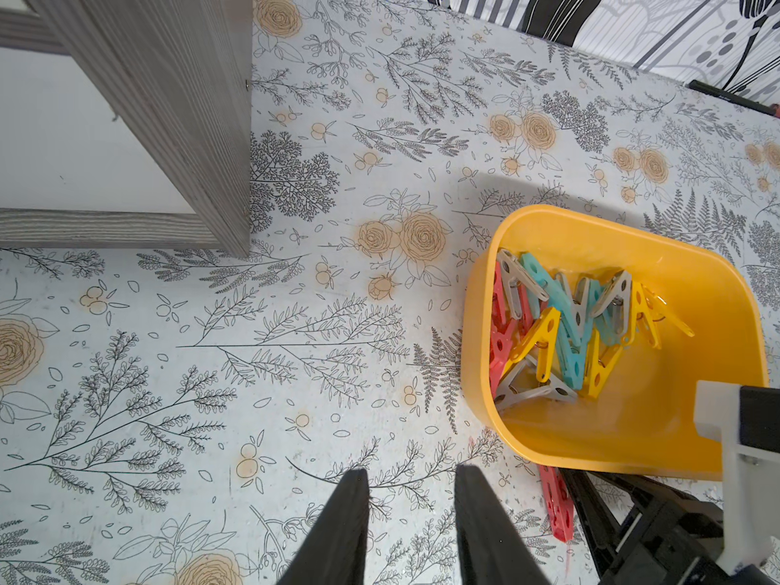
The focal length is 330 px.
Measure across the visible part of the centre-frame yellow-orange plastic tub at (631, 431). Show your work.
Physical size ~ 17.0 cm
Edges: (582, 468), (644, 231)
Size in pixels = sqrt((644 - 582)**2 + (468 - 231)**2) = 245 px
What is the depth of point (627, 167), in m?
0.356
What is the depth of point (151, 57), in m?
0.104
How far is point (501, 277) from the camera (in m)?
0.270
